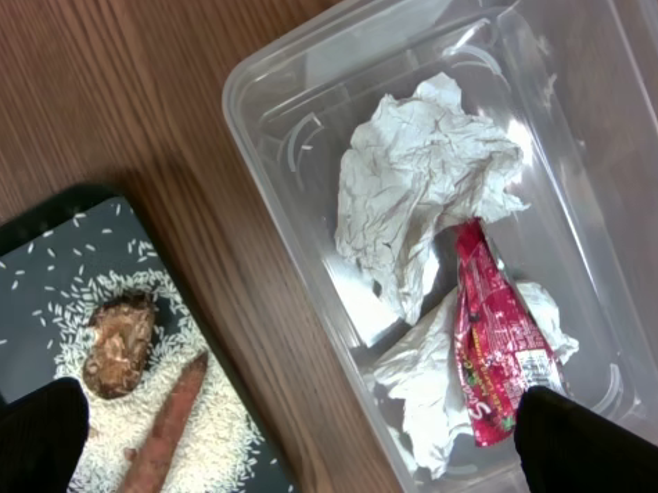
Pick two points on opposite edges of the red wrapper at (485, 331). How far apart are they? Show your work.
True size ≈ 4.7 cm
Edge pixels: (455, 339), (532, 321)
Size in pixels = √((532 - 455)² + (339 - 321)²) = 79 px
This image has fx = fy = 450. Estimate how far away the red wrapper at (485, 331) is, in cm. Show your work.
Distance from the camera = focal length · true size / size in pixels = 450 · 4.7 / 79 = 26.8 cm
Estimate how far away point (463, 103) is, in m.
0.29
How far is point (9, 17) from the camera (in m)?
0.28
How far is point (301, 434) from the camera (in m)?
0.32
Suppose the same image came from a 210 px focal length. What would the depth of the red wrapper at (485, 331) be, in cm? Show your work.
Distance from the camera = focal length · true size / size in pixels = 210 · 4.7 / 79 = 12.5 cm
